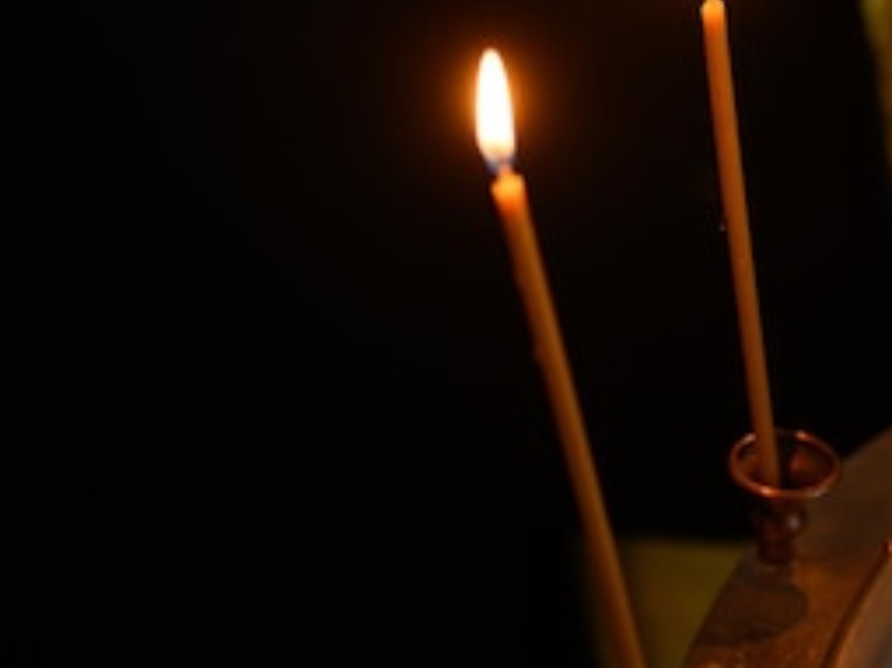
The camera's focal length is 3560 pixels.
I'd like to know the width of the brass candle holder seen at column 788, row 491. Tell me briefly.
Something like 3.0 cm.
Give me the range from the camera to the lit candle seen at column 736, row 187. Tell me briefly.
Looks like 102.6 cm.
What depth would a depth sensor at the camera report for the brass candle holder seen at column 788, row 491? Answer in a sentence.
The brass candle holder seen at column 788, row 491 sits about 106.5 cm away.
